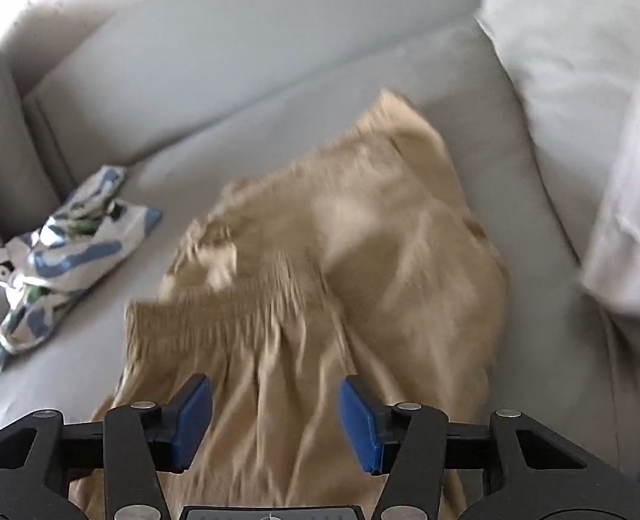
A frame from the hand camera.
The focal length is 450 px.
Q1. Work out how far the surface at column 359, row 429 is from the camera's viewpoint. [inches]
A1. About 4.1 inches.

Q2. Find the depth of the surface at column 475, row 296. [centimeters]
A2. About 22.2 centimeters.

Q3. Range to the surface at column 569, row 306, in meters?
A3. About 0.239 meters.

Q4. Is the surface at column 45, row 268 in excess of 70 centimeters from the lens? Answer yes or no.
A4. No.

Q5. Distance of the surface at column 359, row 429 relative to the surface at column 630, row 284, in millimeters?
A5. About 187 millimeters.

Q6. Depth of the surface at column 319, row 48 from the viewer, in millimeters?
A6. About 618 millimeters.

